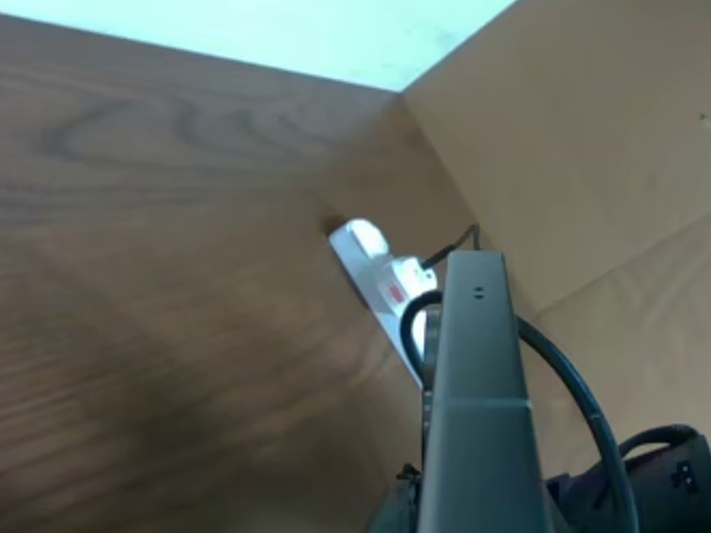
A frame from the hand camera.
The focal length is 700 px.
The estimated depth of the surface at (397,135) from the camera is 1023 millimeters.
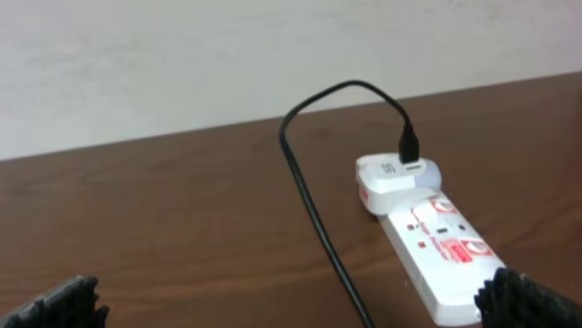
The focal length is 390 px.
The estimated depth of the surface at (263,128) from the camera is 596 millimeters.
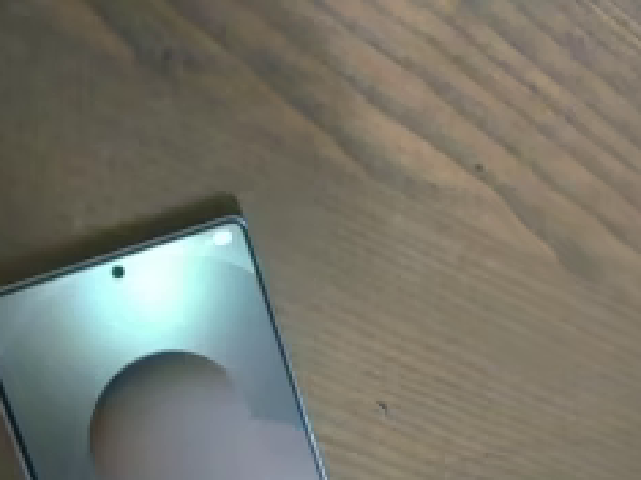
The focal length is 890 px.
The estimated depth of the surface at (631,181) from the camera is 335 millimeters.
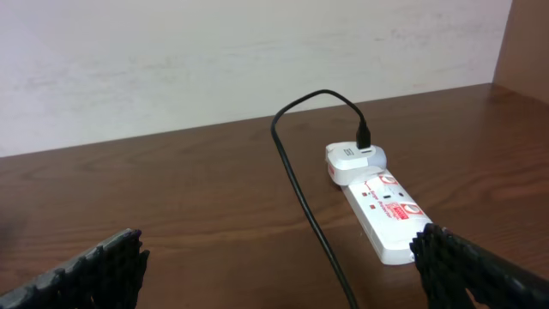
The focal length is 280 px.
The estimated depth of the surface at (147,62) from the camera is 545 millimeters.
